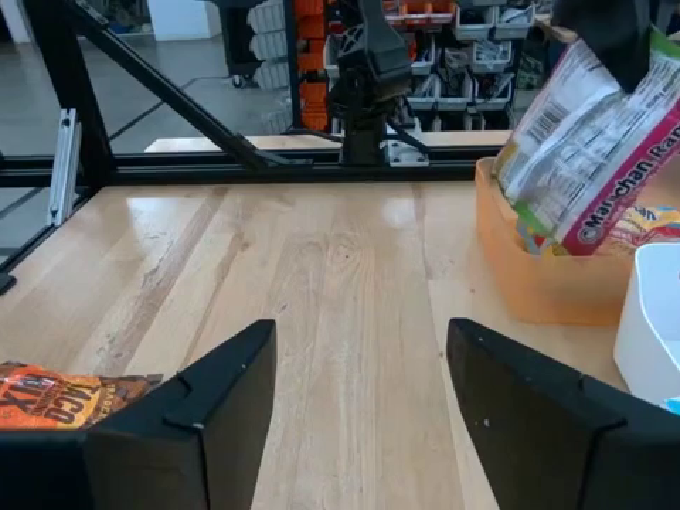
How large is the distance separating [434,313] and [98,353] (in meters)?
0.271

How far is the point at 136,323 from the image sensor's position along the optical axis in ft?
1.242

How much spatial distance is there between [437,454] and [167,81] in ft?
1.647

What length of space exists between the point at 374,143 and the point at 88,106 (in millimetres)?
366

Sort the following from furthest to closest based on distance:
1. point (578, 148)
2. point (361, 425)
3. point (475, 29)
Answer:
point (475, 29) → point (578, 148) → point (361, 425)

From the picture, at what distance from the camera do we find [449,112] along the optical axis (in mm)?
2119

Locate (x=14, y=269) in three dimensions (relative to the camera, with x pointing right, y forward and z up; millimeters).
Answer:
(-337, 454, -16)

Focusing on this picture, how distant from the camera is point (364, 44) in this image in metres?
0.503

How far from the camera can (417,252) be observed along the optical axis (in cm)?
45.5

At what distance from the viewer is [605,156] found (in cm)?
30.6

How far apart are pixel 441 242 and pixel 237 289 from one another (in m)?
0.208

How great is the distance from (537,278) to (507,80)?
190.5 cm

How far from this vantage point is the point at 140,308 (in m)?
0.396

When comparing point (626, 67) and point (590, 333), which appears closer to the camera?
point (626, 67)

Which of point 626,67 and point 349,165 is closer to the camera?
point 626,67

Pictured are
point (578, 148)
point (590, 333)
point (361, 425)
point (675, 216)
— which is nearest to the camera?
point (361, 425)

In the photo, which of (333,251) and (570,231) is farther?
(333,251)

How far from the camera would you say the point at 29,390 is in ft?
0.945

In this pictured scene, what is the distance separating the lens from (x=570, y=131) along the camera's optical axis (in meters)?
0.329

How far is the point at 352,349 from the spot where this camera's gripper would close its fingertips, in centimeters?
24.5

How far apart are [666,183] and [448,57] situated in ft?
5.690

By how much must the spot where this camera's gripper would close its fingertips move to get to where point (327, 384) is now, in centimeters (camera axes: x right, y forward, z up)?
(-1.4, 21.1, -7.2)

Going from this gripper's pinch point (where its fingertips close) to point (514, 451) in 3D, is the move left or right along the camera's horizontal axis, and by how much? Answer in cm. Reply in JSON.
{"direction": "right", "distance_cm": 2.4}

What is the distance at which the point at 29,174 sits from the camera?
0.624 meters

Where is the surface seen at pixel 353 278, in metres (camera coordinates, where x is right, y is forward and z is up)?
(0.012, 0.423, -0.022)

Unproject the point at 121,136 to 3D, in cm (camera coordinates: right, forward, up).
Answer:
(-150.2, 305.3, 80.9)

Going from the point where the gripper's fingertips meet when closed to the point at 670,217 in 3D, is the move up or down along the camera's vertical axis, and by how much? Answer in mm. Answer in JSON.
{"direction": "up", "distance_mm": 52}
